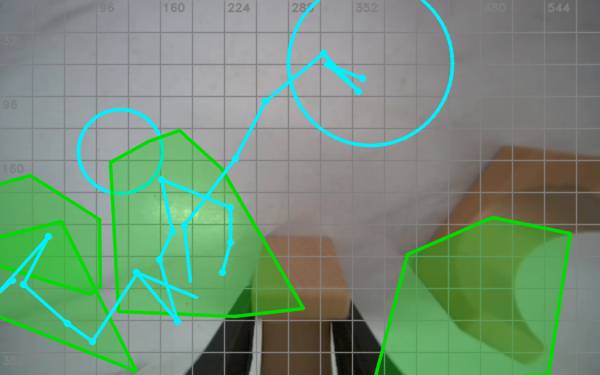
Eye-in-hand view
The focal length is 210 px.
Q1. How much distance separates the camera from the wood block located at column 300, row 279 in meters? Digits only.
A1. 0.067

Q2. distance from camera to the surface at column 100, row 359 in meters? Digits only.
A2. 0.107

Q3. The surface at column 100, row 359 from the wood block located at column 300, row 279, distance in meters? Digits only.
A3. 0.122

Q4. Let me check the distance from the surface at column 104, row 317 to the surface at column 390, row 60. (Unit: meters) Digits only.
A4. 0.163

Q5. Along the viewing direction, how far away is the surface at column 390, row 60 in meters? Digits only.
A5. 0.073

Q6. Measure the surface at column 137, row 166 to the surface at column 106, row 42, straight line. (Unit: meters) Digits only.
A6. 0.041

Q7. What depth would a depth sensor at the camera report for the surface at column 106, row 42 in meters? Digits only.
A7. 0.072

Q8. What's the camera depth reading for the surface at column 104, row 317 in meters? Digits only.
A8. 0.101

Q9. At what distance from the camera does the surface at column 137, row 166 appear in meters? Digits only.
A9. 0.082

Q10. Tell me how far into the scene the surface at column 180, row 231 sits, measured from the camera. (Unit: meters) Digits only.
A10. 0.090

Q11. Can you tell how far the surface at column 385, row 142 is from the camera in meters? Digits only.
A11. 0.080

